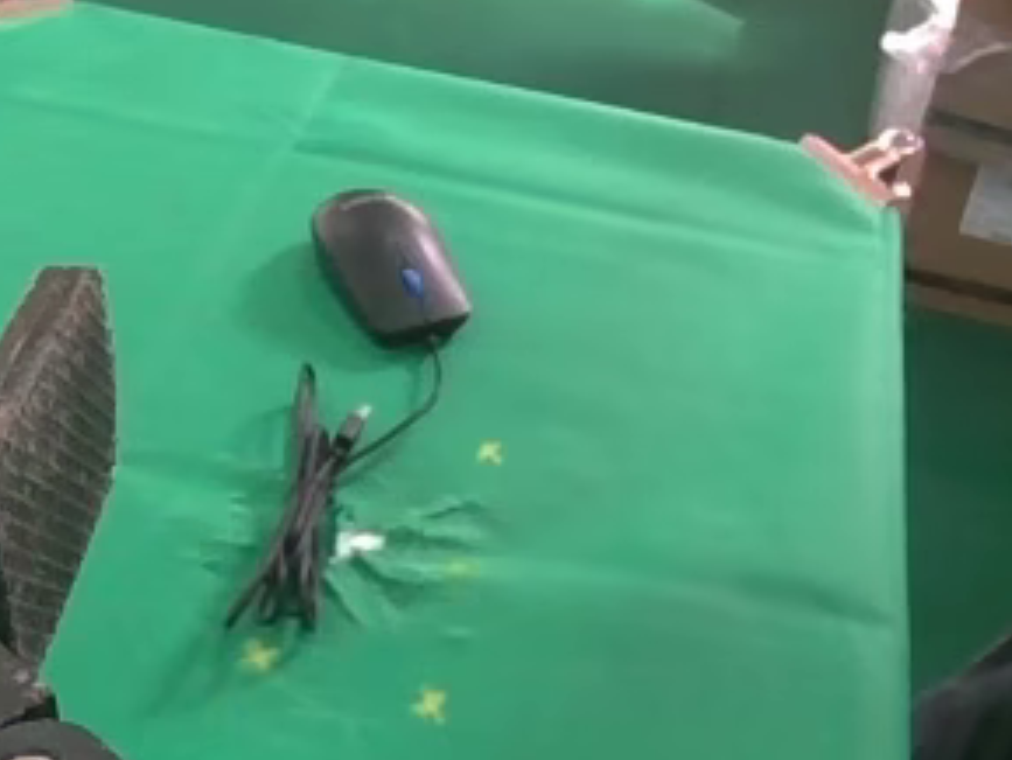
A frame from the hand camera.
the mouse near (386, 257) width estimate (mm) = 58
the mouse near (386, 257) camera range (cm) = 74.4
